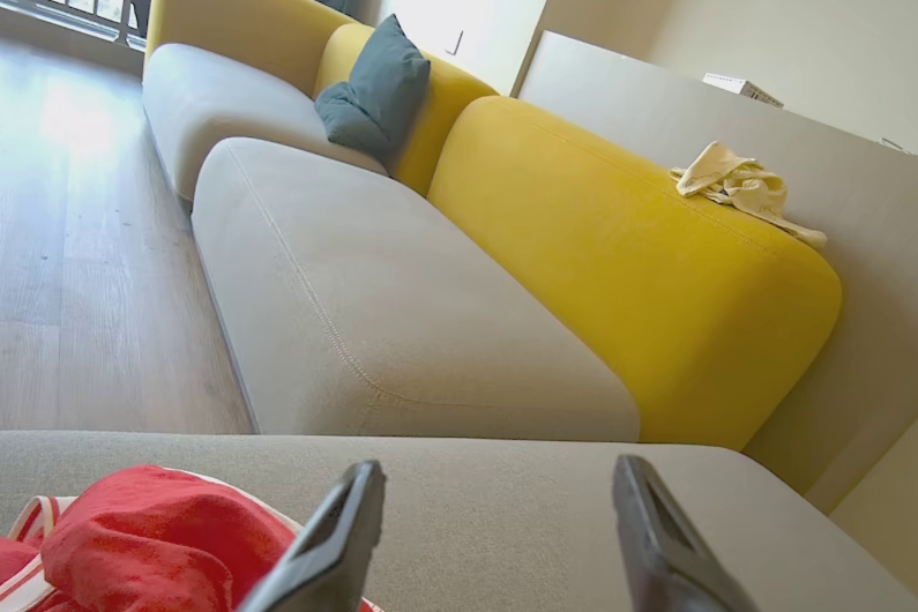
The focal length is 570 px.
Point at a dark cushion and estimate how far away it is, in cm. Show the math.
Location: (368, 107)
Opposite edges: (341, 144), (419, 52)
Size in pixels = √((419 - 341)² + (144 - 52)²) = 121 px
Physical size ≈ 33.8 cm
Distance from the camera = focal length × physical size / size in pixels = 570 × 33.8 / 121 = 159.2 cm
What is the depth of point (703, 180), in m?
1.06
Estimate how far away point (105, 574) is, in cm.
22.7
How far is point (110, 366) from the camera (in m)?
1.02
